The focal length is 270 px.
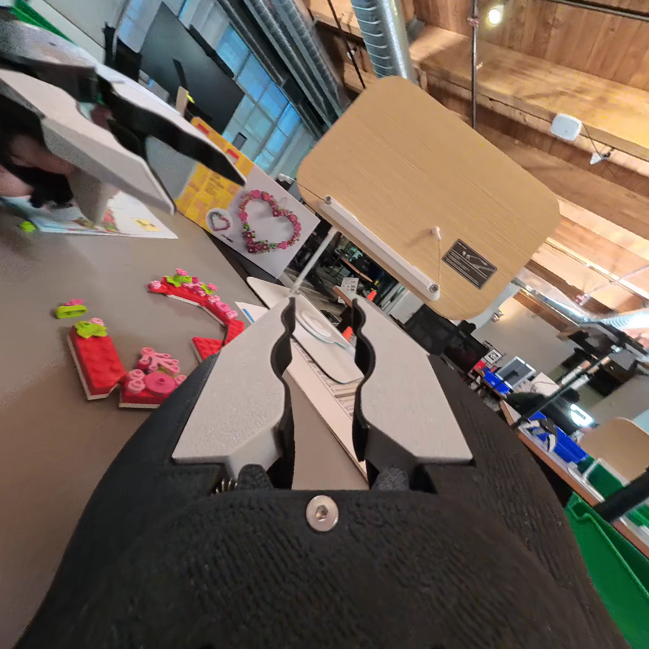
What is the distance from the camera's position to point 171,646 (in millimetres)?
37

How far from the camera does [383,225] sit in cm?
39.3

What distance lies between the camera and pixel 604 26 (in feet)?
7.127

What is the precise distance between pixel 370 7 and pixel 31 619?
12.417ft

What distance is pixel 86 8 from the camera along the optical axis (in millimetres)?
3920

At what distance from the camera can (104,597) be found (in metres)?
0.041

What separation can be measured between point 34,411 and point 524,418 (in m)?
1.560

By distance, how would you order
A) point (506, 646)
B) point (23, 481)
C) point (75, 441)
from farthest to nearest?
point (75, 441)
point (23, 481)
point (506, 646)

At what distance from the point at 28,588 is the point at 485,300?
45.0 centimetres

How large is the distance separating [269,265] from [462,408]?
1.617 feet

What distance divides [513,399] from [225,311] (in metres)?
3.615

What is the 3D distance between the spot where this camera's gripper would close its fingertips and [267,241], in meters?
0.392

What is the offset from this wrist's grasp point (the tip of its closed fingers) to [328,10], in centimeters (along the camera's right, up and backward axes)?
(5.5, 440.5, -367.6)

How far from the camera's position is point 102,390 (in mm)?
140

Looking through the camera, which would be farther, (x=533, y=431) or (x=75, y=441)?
(x=533, y=431)

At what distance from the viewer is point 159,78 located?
3.938 metres

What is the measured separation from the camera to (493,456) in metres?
0.063

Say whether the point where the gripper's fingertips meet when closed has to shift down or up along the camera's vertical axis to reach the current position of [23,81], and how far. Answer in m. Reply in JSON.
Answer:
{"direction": "up", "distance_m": 0.109}

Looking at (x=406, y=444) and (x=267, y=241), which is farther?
(x=267, y=241)

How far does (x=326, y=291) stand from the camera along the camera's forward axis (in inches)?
185.61

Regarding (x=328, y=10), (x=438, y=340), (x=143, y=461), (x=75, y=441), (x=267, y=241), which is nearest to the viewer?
(x=143, y=461)

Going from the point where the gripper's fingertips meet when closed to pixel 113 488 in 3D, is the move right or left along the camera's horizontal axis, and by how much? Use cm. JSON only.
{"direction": "left", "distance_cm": 4.4}

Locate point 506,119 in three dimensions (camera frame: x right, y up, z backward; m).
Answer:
(2.430, 2.736, -3.628)

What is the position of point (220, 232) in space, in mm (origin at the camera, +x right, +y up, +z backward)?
(-186, 165, -487)

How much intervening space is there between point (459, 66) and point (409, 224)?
4.068m

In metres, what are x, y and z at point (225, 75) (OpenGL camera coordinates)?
(-1.522, 3.838, -4.192)

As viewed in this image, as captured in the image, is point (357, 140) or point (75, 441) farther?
point (357, 140)
